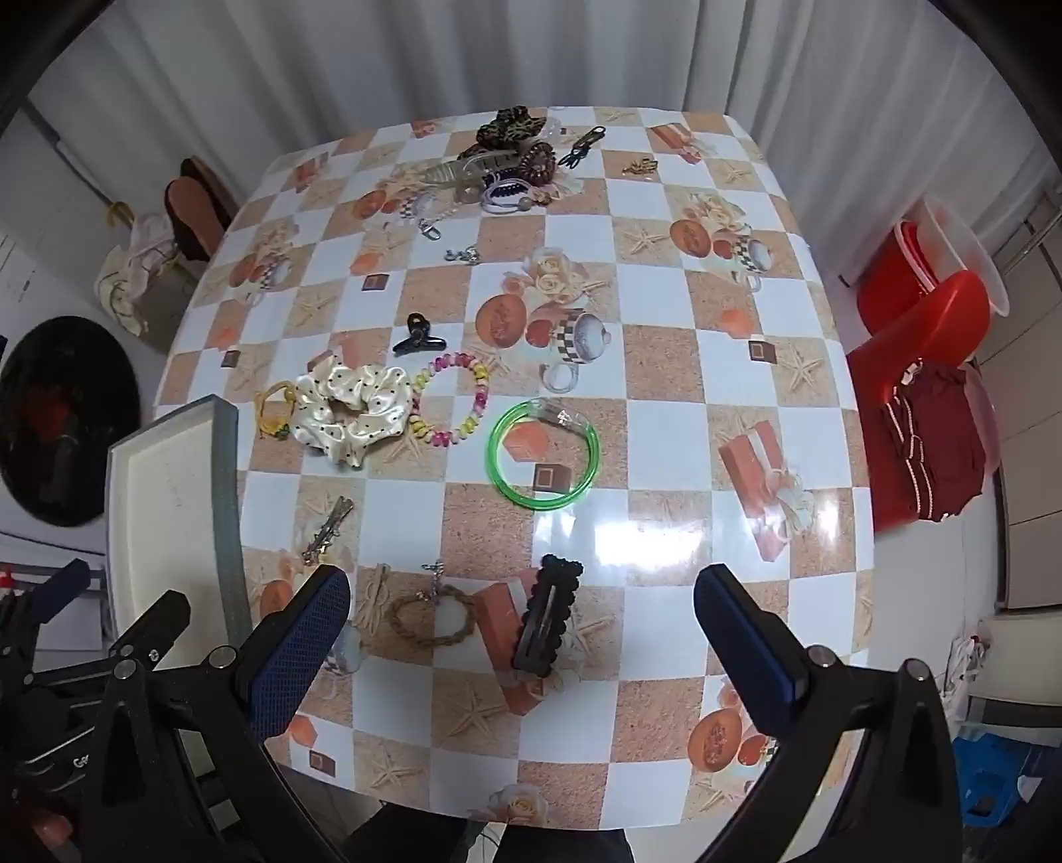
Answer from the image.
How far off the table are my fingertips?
~5.6 inches.
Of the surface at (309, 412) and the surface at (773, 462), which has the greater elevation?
The surface at (309, 412).
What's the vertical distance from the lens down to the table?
~10.9 inches.
